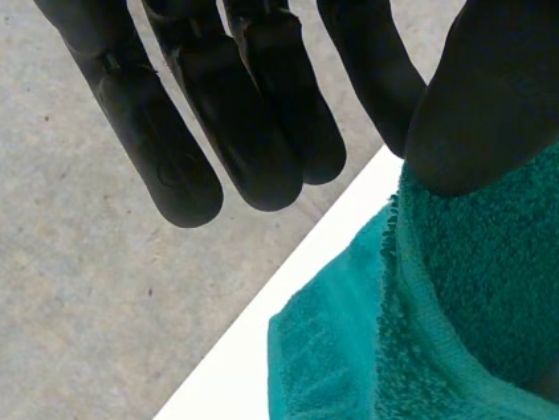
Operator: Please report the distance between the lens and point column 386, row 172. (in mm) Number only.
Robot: 586
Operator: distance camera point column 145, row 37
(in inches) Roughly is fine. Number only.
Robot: 25
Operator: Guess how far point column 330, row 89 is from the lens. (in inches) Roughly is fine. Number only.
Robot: 27
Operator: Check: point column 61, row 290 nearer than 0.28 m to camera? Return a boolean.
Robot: false
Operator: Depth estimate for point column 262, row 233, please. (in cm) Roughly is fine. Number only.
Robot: 66
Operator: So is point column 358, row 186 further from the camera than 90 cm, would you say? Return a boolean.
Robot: false
